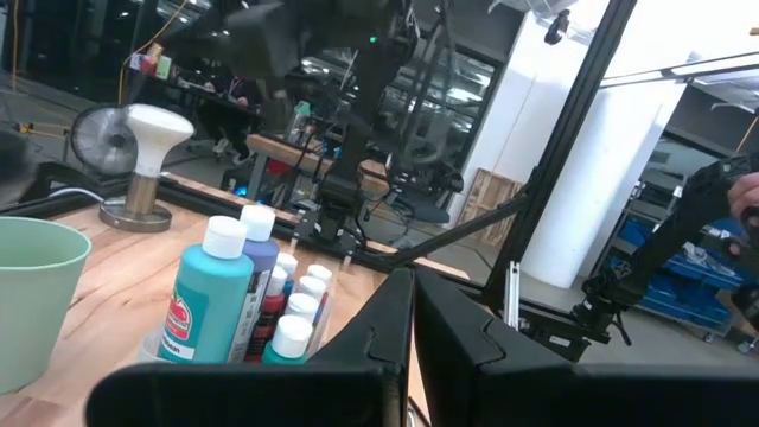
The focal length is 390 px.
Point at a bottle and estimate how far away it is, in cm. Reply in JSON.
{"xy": [215, 272], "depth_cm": 25.9}
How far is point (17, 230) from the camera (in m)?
0.287
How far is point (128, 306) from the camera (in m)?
0.404
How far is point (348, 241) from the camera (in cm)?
76.4
